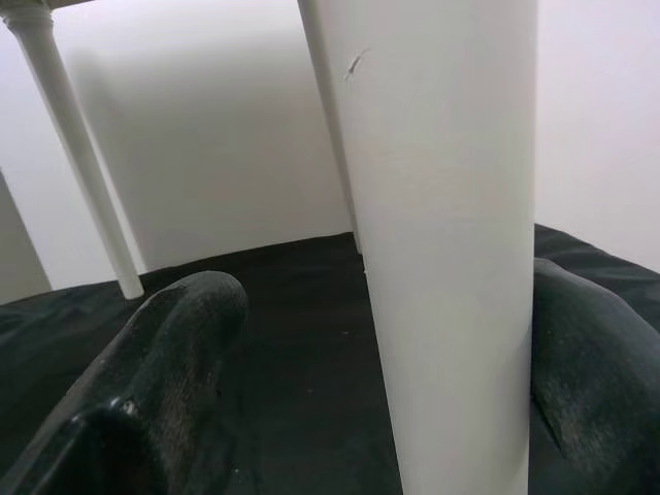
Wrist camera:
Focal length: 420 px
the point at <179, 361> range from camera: 0.067 metres
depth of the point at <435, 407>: 0.082 metres
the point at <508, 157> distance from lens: 0.067 metres
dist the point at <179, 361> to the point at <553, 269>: 0.070 metres
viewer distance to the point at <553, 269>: 0.080 metres
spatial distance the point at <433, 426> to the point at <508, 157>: 0.055 metres
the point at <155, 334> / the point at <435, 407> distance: 0.054 metres
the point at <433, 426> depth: 0.084 metres
